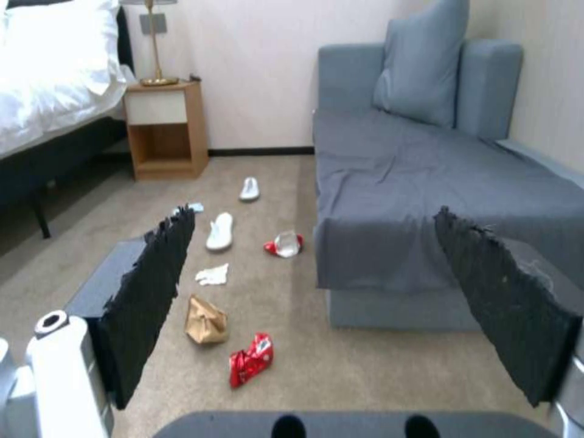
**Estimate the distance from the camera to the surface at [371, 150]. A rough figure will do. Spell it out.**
One hundred eleven centimetres

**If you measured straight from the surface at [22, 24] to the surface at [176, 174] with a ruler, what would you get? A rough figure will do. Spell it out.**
One hundred fifteen centimetres

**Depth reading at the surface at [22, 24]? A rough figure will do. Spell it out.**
One hundred eighty centimetres

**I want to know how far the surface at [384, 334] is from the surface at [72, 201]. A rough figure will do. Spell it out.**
One hundred seventy-five centimetres

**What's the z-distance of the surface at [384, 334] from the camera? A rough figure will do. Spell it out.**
Eighty-eight centimetres

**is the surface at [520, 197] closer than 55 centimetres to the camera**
Nope

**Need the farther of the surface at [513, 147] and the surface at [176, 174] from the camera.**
The surface at [176, 174]

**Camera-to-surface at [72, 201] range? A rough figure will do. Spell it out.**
One hundred sixty-six centimetres

